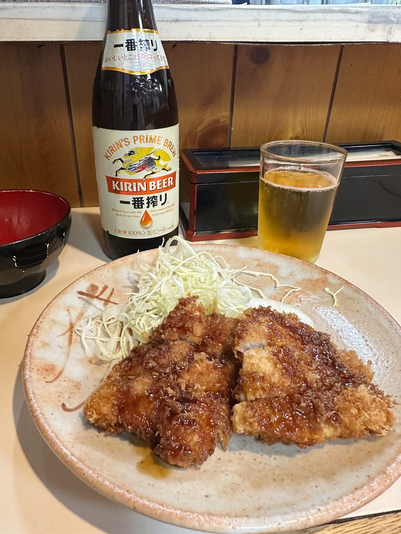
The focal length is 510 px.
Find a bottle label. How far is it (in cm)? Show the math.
Location: (138, 181)
Edges: (133, 131), (142, 238)
Apparent span = sqrt((142 - 133)**2 + (238 - 131)**2) = 107 px
Real span ~ 8.5 cm
Distance from the camera = focal length * real span / apparent span = 510 * 8.5 / 107 = 40.5 cm
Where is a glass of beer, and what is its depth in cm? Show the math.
Location: (297, 196)
Edges: (286, 254), (307, 141)
Apparent span = sqrt((307 - 286)**2 + (254 - 141)**2) = 115 px
Real span ~ 9.6 cm
Distance from the camera = focal length * real span / apparent span = 510 * 9.6 / 115 = 42.6 cm
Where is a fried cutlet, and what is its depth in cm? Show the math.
Location: (170, 390)
Edges: (146, 441), (202, 307)
Apparent span = sqrt((202 - 146)**2 + (441 - 307)**2) = 145 px
Real span ~ 8.3 cm
Distance from the camera = focal length * real span / apparent span = 510 * 8.3 / 145 = 29.2 cm
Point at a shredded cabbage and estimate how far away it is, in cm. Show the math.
Location: (163, 298)
Edges: (82, 341), (243, 268)
Apparent span = sqrt((243 - 82)**2 + (341 - 268)**2) = 177 px
Real span ~ 13.3 cm
Distance from the camera = focal length * real span / apparent span = 510 * 13.3 / 177 = 38.3 cm
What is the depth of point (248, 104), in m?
0.505
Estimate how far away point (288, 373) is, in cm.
29.9
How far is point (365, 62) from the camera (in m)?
0.501
